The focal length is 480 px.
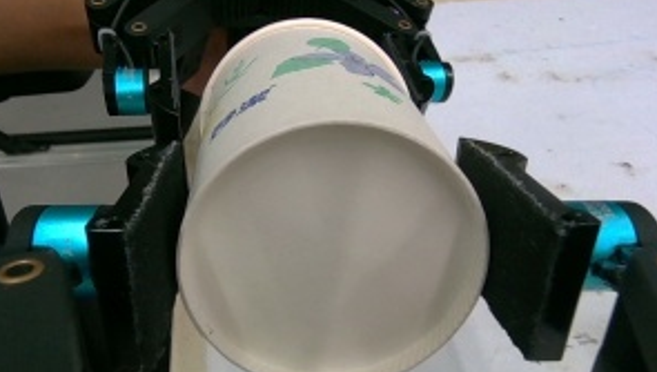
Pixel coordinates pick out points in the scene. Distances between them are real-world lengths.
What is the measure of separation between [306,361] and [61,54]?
304 millimetres

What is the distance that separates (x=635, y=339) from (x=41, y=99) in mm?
1862

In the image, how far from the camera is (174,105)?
0.474 ft

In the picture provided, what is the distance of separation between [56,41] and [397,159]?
0.990 feet

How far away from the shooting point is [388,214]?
0.080 m

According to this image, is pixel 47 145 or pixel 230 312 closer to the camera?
pixel 230 312

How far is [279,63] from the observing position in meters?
0.102

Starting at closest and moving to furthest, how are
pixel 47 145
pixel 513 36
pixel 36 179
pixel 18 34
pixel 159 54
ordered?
pixel 159 54 → pixel 18 34 → pixel 513 36 → pixel 36 179 → pixel 47 145

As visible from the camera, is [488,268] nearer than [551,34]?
Yes

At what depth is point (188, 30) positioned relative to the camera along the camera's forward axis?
170 millimetres

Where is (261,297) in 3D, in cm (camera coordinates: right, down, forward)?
(-1.2, 1.9, 8.3)

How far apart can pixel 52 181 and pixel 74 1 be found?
1.185 m

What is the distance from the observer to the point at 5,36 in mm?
292

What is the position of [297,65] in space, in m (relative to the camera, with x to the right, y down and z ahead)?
(-0.007, -0.024, 0.098)

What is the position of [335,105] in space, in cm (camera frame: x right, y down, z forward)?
(0.1, -1.3, 8.0)

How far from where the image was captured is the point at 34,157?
1.375m

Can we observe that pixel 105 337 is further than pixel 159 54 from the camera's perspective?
No

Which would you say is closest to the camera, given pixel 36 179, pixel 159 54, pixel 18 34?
pixel 159 54

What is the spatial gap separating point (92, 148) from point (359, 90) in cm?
151.2

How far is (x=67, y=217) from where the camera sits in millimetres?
80

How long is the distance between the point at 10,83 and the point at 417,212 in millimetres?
381

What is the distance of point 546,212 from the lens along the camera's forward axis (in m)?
0.078

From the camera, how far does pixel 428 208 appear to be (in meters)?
0.080
